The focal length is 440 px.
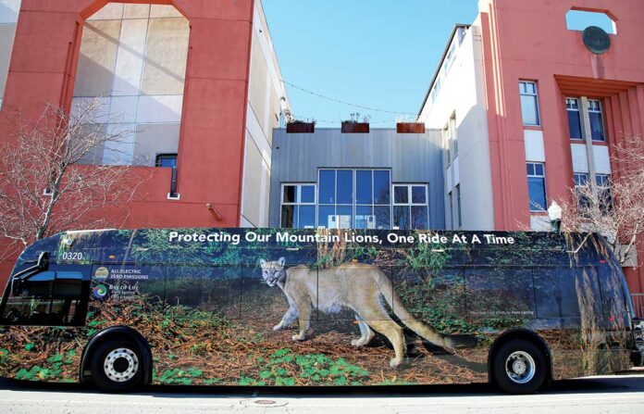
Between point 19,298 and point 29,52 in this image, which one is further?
point 29,52

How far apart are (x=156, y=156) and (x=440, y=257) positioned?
43.8 feet

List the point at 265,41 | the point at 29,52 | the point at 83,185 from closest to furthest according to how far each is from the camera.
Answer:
1. the point at 83,185
2. the point at 29,52
3. the point at 265,41

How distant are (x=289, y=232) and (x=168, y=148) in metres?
11.2

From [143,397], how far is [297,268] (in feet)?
11.1

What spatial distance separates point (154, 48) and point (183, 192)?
279 inches

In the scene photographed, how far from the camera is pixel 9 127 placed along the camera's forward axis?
1611cm

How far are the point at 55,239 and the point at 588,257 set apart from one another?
33.9 feet

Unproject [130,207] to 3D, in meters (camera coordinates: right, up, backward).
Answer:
(-6.78, -0.03, -15.70)

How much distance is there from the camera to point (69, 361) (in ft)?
25.8

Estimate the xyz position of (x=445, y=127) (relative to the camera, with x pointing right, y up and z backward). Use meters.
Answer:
(6.53, 4.20, -23.48)

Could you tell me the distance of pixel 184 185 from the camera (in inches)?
632

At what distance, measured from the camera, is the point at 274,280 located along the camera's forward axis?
8.21 meters

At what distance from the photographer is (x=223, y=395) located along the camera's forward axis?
26.7ft

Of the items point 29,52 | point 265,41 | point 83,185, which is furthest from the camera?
point 265,41

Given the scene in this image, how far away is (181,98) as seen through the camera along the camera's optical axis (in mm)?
18203

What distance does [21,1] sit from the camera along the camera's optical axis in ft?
57.6

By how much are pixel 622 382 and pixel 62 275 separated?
11.9 m

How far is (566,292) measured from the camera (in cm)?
859

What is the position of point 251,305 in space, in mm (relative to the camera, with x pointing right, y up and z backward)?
(-1288, -1784, -8086)

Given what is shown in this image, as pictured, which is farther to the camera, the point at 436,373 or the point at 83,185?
the point at 83,185

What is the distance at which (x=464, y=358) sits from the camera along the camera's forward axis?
26.7ft

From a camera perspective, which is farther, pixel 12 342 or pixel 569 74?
pixel 569 74
